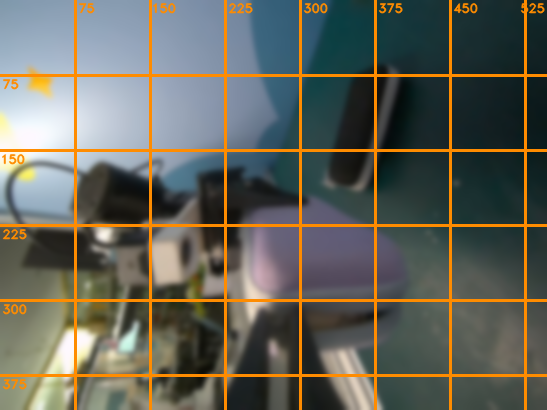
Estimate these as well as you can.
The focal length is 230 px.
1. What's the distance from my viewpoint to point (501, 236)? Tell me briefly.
Somewhere near 20.9 centimetres.
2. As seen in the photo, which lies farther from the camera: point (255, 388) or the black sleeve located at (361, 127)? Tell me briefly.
Farther: the black sleeve located at (361, 127)
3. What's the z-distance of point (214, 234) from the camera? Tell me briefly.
About 21.3 centimetres.
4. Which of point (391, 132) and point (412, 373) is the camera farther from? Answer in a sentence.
Point (391, 132) is further.
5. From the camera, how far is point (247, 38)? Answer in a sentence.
I'd say 58.3 centimetres.
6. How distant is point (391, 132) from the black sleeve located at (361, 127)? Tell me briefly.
Close to 4.3 centimetres.
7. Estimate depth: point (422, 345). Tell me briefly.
Depth: 26.3 centimetres.
